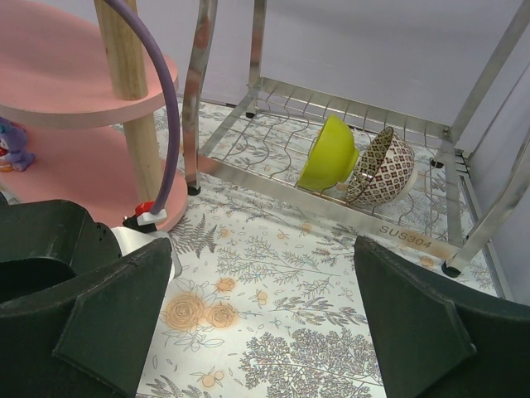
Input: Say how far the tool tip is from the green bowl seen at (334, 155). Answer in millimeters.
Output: about 291 mm
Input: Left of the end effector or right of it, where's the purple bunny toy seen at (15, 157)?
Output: left
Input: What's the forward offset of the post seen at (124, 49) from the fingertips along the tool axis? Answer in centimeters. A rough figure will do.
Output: about 18 cm
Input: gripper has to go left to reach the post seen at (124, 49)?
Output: yes
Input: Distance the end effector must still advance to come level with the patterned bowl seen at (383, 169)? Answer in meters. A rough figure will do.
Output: about 0.21 m
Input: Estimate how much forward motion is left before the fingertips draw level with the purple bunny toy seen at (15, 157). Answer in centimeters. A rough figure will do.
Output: about 24 cm
